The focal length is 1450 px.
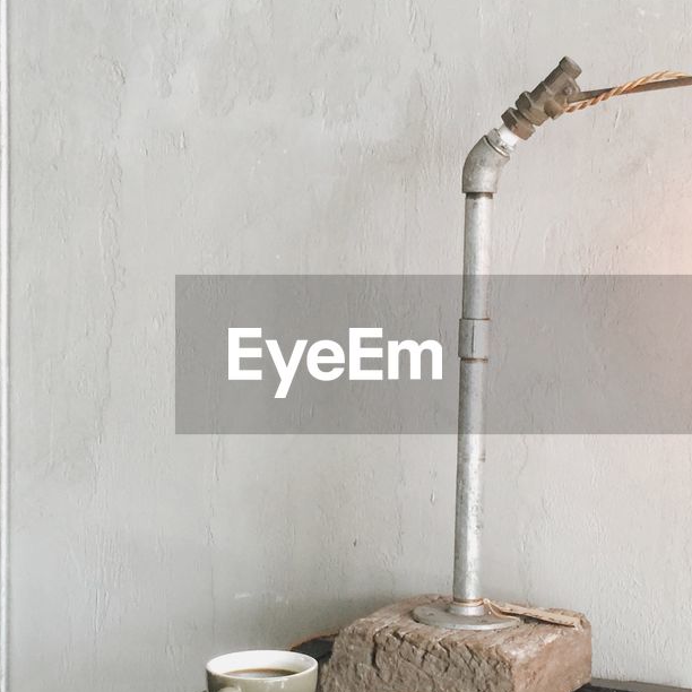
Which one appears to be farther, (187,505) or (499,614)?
(187,505)

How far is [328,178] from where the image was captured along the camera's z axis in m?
1.90

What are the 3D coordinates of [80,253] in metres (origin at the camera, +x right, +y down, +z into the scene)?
(-0.37, -0.13, 2.07)

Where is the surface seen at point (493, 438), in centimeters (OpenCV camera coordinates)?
(18, 12, 181)

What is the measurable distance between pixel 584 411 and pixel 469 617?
317 millimetres

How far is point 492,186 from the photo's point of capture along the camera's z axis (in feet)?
5.20

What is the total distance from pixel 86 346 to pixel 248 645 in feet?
1.56

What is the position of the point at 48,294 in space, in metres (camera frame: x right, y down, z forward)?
(-0.43, -0.07, 2.09)

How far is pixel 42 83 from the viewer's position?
2087 millimetres

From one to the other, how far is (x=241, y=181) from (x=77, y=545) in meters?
0.57

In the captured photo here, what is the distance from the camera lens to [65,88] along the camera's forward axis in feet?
6.79

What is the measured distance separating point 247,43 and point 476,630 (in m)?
0.85

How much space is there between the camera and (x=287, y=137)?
192 centimetres

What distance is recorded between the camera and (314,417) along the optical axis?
1.92 metres

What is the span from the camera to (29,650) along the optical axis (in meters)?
2.12

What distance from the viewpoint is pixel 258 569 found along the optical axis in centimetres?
195

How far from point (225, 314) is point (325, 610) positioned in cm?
42

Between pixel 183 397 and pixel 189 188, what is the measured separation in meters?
0.29

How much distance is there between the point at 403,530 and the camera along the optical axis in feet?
6.12

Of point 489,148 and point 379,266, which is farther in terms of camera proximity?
point 379,266
